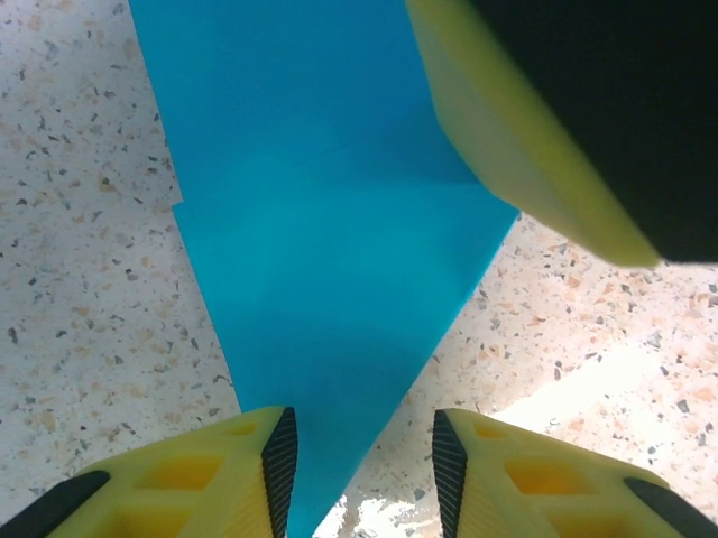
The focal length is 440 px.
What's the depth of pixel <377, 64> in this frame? ~11.6 centimetres.
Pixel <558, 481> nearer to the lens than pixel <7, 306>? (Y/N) Y.
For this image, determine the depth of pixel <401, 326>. ~11.5 centimetres.
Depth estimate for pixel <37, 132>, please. ~11.6 centimetres.
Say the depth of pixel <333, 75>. ~11.6 centimetres.
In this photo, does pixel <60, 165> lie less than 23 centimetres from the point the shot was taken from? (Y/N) Y.
